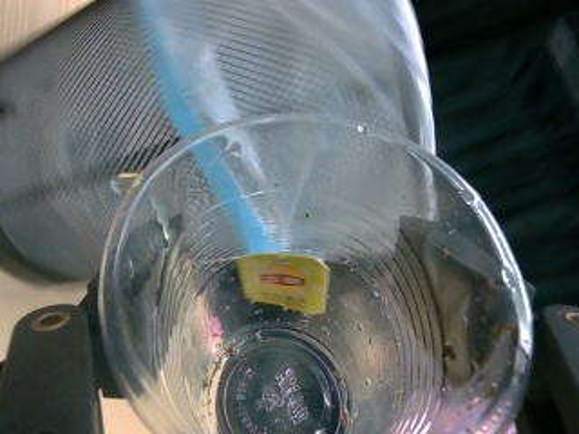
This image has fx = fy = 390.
Check whether the yellow tea tag at <284, 281> lies at a greater depth than the spot at <549, 353>. Answer yes or no.
yes
does the spot at <6, 107> sit further than 45 centimeters away from the lens
Answer yes or no.
no
Range to the spot at <37, 179> (centimeters)? Round it. Reply in plain English.
Around 21 centimeters.
